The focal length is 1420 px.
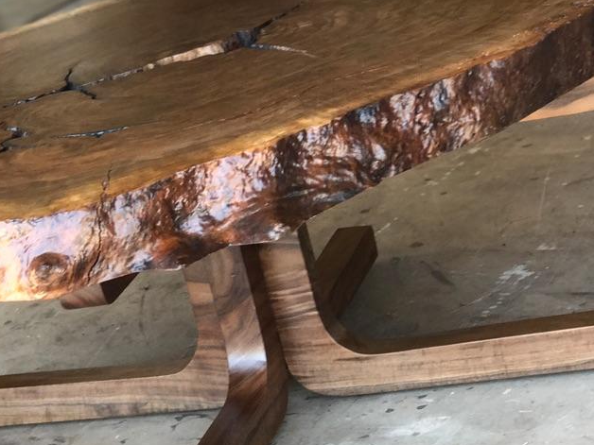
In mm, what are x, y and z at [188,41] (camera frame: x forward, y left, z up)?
(1701, 130, 217)

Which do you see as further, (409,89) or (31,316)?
(31,316)

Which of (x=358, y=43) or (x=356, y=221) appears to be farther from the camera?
(x=356, y=221)

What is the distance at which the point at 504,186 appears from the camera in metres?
2.34

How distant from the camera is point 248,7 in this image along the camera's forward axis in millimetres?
1814

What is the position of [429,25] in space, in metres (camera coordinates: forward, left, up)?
(1.54, -0.14, 0.21)

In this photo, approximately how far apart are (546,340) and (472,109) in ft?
1.38

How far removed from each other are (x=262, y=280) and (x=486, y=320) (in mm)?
330

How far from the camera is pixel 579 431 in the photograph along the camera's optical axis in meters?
1.59

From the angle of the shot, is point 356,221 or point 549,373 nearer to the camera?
point 549,373

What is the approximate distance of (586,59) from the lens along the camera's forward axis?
1.46 meters

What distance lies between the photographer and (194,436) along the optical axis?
1.75 m

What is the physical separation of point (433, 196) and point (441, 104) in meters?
1.04

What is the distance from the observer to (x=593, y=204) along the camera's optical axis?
7.19 feet

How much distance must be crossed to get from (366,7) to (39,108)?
1.32 ft

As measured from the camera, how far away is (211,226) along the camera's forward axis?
1.27m

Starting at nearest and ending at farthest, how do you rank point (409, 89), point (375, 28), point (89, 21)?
point (409, 89) < point (375, 28) < point (89, 21)

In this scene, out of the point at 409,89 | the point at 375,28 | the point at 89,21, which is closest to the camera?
the point at 409,89

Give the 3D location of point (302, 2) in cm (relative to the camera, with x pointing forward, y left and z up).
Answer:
(177, -1, 27)

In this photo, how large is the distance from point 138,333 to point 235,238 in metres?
0.80

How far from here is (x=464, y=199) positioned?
91.4 inches

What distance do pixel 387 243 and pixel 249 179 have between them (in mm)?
976

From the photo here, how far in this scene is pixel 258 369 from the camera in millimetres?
1718
